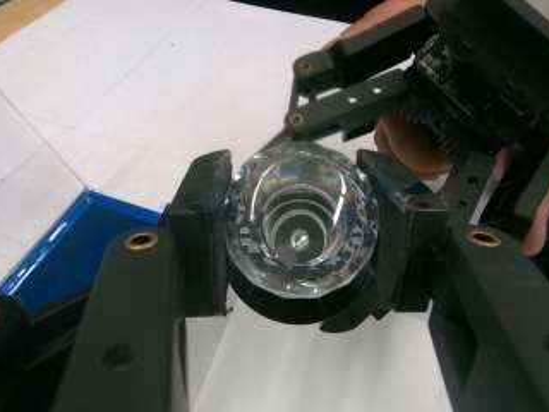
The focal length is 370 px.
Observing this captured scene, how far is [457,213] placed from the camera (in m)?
0.134

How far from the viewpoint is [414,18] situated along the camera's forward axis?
0.461 ft

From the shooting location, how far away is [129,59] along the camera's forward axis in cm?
38.2

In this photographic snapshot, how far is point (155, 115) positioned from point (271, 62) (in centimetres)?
14.0

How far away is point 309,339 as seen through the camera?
21.4 centimetres

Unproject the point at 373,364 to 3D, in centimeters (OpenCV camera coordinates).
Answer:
(5.5, 8.9, 20.7)

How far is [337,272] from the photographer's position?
0.091m

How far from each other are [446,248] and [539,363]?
3.2 cm

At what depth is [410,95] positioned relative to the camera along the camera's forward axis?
0.486ft

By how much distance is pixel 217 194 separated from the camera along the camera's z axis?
89mm

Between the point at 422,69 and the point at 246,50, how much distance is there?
0.303 m

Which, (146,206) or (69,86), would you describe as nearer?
(146,206)

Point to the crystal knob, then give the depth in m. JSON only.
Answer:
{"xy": [302, 230], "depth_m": 0.096}

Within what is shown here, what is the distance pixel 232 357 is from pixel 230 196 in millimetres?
139

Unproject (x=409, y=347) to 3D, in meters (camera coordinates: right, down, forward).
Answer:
(0.078, 0.082, 0.214)

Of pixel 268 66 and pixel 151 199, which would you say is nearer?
pixel 151 199

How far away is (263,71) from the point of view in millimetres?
381

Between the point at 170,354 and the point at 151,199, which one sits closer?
the point at 170,354
